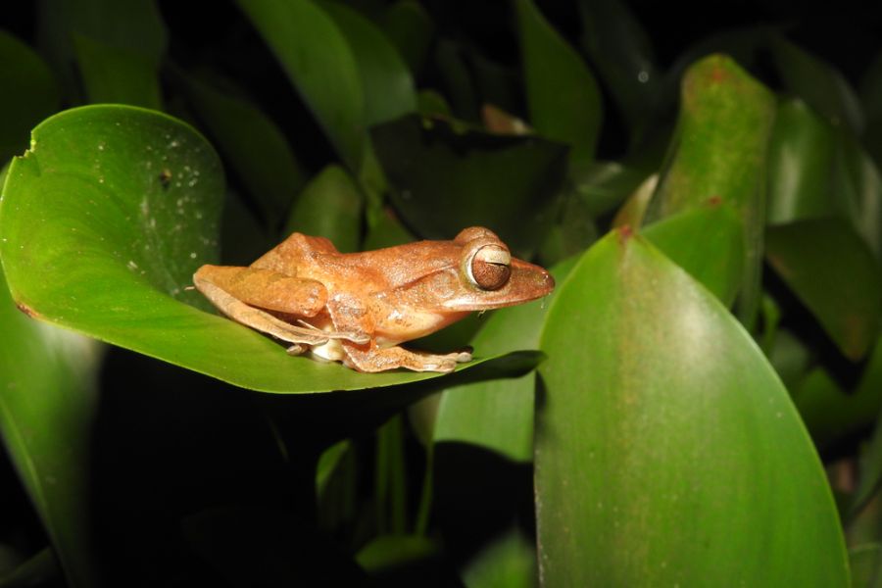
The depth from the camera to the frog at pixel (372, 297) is 19.0 centimetres.
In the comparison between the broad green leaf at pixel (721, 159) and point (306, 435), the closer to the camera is point (306, 435).
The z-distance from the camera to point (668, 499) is 17.8 centimetres.
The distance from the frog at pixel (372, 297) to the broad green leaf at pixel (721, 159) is 8.6 centimetres.
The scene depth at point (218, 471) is 19.3 centimetres.
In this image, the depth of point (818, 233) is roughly 25.4 centimetres.
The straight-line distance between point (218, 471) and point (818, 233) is 13.0 centimetres.
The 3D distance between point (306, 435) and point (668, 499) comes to 5.2 centimetres.
